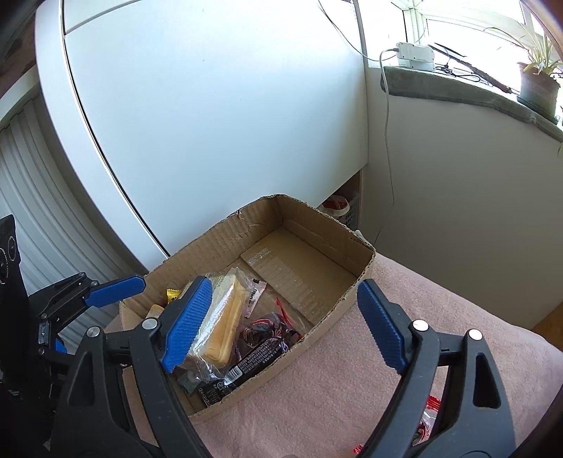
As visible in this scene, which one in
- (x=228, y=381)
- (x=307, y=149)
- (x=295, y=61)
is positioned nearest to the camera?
(x=228, y=381)

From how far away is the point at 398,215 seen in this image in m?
0.64

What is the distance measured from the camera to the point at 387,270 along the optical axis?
0.24 metres

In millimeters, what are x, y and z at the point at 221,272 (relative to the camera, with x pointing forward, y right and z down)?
(283, -83, 68)

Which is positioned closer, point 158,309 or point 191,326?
point 191,326

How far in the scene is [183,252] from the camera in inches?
9.63

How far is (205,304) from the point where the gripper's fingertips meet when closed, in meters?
0.05

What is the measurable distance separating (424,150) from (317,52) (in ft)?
1.19

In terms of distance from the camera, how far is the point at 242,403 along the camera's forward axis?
156 millimetres

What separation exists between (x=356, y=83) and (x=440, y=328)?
1.833 feet

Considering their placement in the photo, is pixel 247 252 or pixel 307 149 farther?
pixel 307 149

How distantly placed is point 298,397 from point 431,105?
2.026 feet

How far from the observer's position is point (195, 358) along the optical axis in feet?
0.45

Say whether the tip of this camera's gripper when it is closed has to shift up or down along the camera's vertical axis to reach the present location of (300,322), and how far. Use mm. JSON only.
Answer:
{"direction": "down", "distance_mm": 69}

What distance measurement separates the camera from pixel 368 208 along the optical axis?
74.7 centimetres

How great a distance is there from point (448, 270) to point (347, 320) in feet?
2.02

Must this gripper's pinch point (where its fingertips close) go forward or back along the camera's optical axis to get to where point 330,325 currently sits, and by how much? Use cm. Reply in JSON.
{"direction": "forward", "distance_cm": 6.0}

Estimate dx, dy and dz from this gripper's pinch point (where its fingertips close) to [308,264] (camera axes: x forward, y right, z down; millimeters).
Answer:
(138, 31, 15)

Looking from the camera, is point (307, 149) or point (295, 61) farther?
point (307, 149)

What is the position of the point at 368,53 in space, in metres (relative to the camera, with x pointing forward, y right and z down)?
(0.422, 0.233, -0.458)

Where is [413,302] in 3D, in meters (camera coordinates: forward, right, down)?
(0.198, 0.147, 0.089)

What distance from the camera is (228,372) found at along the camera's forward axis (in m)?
0.15

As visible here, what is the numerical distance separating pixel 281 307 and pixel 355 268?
9.5 centimetres

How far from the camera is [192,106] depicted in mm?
242

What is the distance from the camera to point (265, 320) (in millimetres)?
191

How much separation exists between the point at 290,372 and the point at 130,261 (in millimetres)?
394

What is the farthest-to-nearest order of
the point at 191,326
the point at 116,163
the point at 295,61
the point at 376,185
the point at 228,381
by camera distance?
the point at 376,185
the point at 295,61
the point at 116,163
the point at 228,381
the point at 191,326
